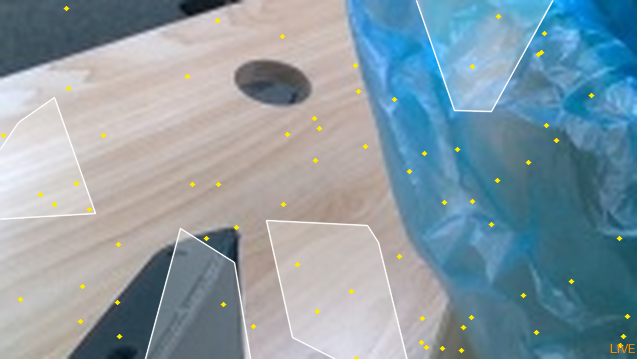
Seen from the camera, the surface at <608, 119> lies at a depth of 14 centimeters.
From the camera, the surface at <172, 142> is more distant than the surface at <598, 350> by 28 centimeters.
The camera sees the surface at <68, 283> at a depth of 33 centimeters.
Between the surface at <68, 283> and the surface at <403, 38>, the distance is 22 centimeters.
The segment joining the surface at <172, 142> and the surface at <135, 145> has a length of 2 centimeters.
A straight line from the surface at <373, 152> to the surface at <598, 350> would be 32 centimeters long.
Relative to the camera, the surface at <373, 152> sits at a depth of 44 centimeters.
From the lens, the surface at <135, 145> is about 41 centimeters away.
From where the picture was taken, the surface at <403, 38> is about 18 centimeters away.
